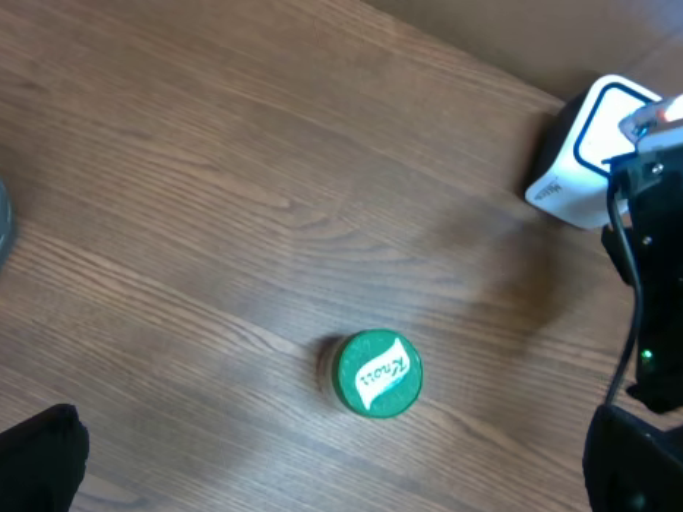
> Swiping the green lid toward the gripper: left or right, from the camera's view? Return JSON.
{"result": "left"}
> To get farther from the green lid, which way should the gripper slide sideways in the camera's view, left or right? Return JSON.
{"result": "left"}
